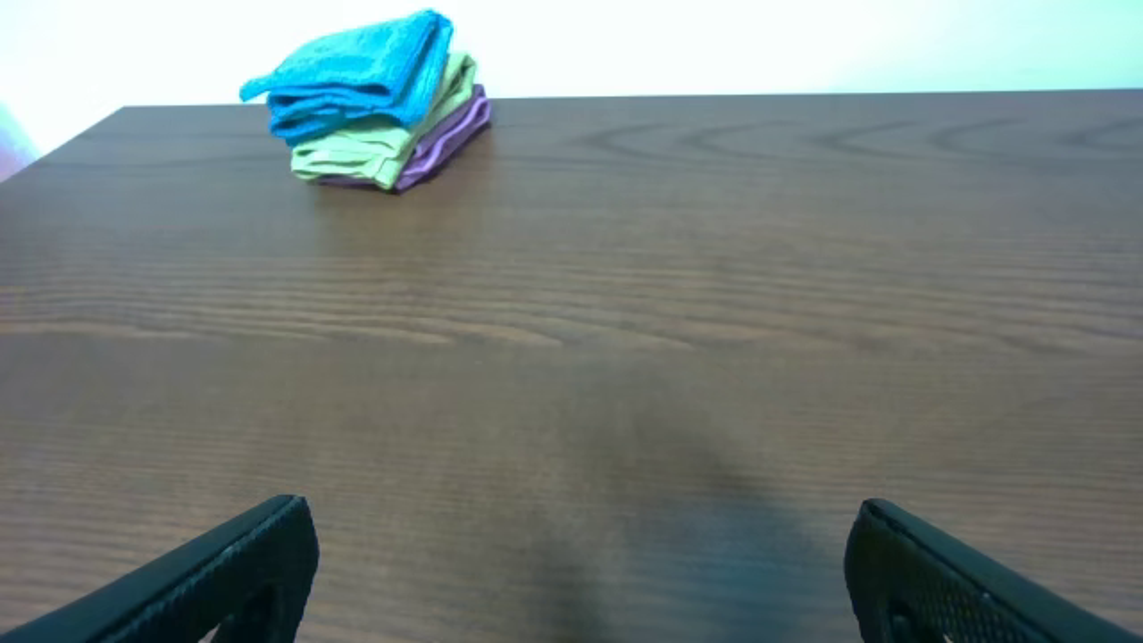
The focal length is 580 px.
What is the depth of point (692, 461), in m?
0.266
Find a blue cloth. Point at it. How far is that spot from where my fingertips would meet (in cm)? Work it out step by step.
Where the fingertips would meet: at (569, 528), depth ~ 9.5 cm
Blue cloth: at (359, 74), depth ~ 40.9 cm
Forward = object depth - fingertip depth = 40.9 - 9.5 = 31.4 cm
Right of the fingertips ~ -15.2 cm
Down from the fingertips ~ -21.0 cm
Distance = sqrt(forward**2 + right**2 + down**2) = sqrt(31.4**2 + (-15.2)**2 + (-21.0)**2) = 40.7 cm
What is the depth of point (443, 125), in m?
0.480
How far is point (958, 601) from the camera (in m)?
0.069
